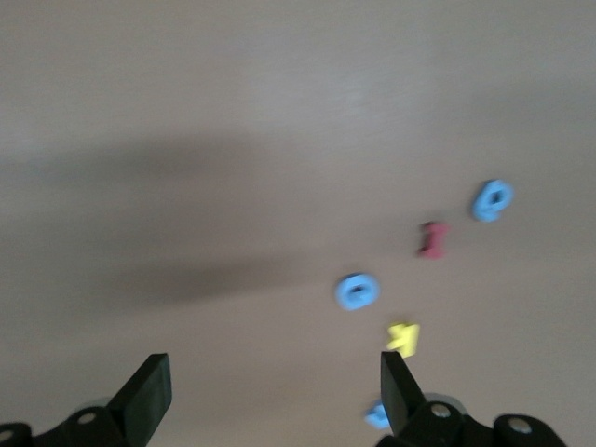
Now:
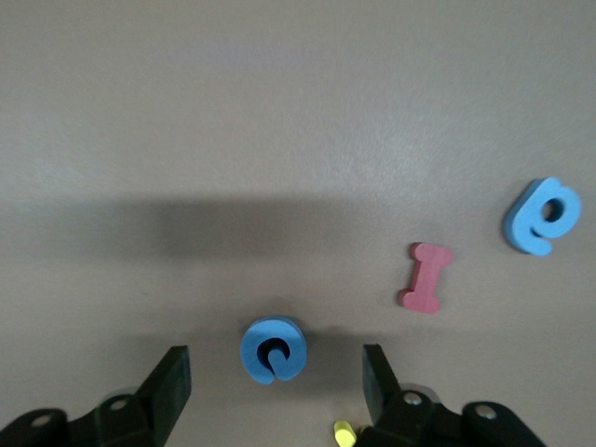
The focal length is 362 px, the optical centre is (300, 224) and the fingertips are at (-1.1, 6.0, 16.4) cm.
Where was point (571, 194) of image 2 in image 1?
[507, 186]
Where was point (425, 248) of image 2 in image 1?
[433, 225]
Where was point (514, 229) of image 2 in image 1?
[478, 209]
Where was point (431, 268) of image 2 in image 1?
[437, 235]
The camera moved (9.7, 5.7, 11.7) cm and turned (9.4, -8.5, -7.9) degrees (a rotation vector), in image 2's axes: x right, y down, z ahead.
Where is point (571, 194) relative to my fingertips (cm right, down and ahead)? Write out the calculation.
Same point in image 1: (507, 186)
Lens distortion: small
With the camera's turn undone = (507, 186) rotated by (-9.4, 8.5, 7.9) degrees = (586, 281)
Disparity in y = 281 - 194 = 87 px
Pixels from centre = 281 - 224 = 57 px
Depth = (focal length * move down - pixels from centre * move ahead) / disparity = (362 * 5.7 - 57 * 11.7) / 87 = (2063.4 - 666.9) / 87 = 1396.5 / 87 = 16.1 cm
Right of the camera ~ 12.3 cm
Down from the camera ~ -1.4 cm
From the fingertips = (right, down, depth) - fingertips = (12.3, -1.4, 16.1) - (-1.1, 6.0, 16.4) = (13.4, -7.4, -0.3) cm
Would the fingertips close on that exact spot? no
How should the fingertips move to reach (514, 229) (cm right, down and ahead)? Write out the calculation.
Same point in image 1: (478, 209)
Lens distortion: small
With the camera's turn undone = (478, 209) rotated by (-9.4, 8.5, 7.9) degrees = (549, 301)
Disparity in y = 301 - 229 = 72 px
Pixels from centre = 301 - 224 = 77 px
Depth = (focal length * move down - pixels from centre * move ahead) / disparity = (362 * 5.7 - 77 * 11.7) / 72 = (2063.4 - 900.9) / 72 = 1162.5 / 72 = 16.1 cm
Right of the camera ~ 9.7 cm
Down from the camera ~ 0.2 cm
From the fingertips = (right, down, depth) - fingertips = (9.7, 0.2, 16.1) - (-1.1, 6.0, 16.4) = (10.8, -5.8, -0.3) cm
Would the fingertips close on that exact spot? no
